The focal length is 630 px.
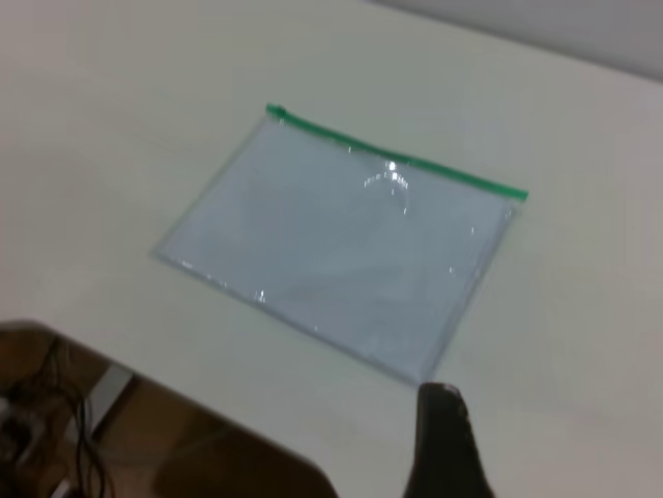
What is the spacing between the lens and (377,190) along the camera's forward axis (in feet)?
2.251

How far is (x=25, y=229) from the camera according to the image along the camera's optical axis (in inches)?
27.62

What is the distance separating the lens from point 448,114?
739 millimetres

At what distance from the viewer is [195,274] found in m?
0.651

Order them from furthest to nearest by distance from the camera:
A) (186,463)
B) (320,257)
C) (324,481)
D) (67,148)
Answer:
(186,463) → (67,148) → (320,257) → (324,481)

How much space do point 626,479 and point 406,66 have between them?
518 mm

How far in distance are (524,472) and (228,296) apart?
1.034 ft

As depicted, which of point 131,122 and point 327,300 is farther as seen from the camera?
point 131,122

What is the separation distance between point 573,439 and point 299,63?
54.0 cm

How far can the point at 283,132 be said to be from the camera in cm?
74.5

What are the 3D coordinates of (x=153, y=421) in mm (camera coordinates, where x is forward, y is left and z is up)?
(1445, 392, -381)

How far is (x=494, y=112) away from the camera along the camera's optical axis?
2.408 ft

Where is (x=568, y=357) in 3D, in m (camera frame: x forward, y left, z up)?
(0.570, -0.217, -0.092)

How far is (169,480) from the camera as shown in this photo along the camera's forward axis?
137.0 centimetres

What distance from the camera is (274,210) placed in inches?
26.95

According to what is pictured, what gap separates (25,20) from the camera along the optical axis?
905 millimetres

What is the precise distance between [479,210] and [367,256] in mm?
129

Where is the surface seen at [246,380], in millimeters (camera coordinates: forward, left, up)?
(583, 74, -116)

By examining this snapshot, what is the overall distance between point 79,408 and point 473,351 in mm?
1166

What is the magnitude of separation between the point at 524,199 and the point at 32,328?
521 millimetres

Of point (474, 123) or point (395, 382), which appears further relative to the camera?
point (474, 123)

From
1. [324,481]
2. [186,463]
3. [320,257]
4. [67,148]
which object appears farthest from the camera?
[186,463]

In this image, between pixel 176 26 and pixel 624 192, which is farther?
pixel 176 26
